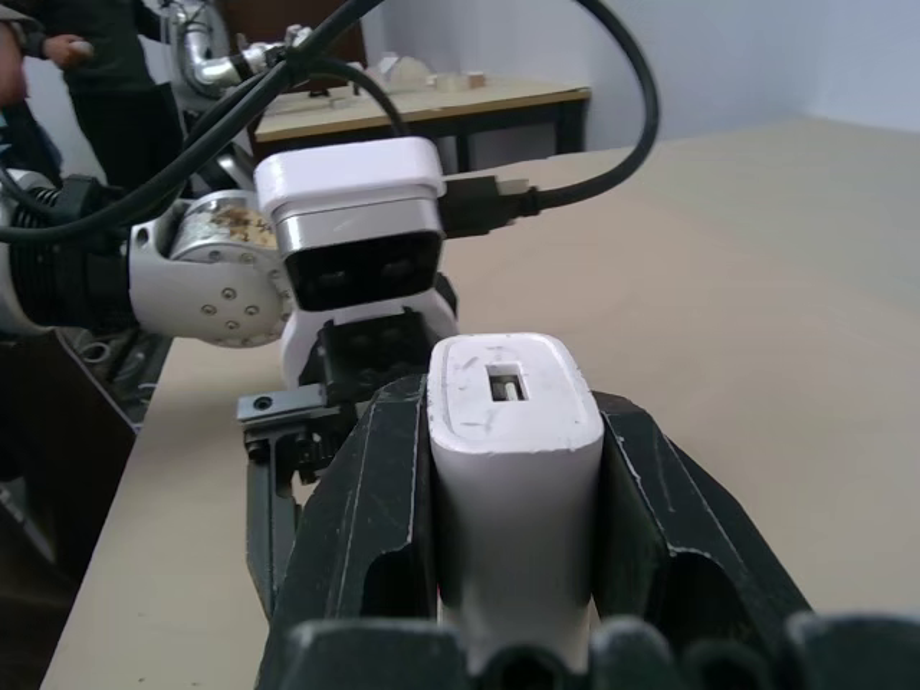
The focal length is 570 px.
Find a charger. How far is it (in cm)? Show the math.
Pixel: (515, 427)
Edges: (439, 505), (594, 501)
Size in pixels = √((594 − 439)² + (505 − 501)²) = 155 px
Actual size ≈ 2.0 cm
Depth = focal length × actual size / size in pixels = 570 × 2.0 / 155 = 7.4 cm
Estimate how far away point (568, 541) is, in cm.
7.4
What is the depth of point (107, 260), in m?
0.254
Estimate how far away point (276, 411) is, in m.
0.176
